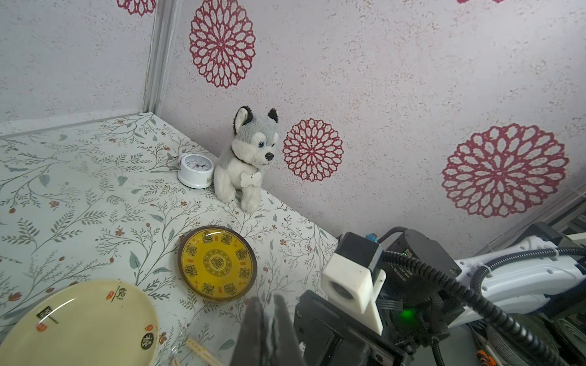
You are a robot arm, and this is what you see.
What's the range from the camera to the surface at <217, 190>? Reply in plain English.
Approximately 55.0 cm.
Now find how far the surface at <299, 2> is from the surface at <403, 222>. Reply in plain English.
It's about 59.9 cm.
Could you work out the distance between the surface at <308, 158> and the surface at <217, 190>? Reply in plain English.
My estimate is 27.6 cm.
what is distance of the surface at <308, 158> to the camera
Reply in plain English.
That's 66.9 cm.
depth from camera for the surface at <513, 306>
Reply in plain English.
Depth: 30.3 cm.
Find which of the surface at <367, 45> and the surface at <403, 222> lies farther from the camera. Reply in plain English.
That's the surface at <403, 222>.
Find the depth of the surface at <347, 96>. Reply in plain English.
I'd say 58.1 cm.
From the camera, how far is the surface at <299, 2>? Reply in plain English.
Its depth is about 53.8 cm.
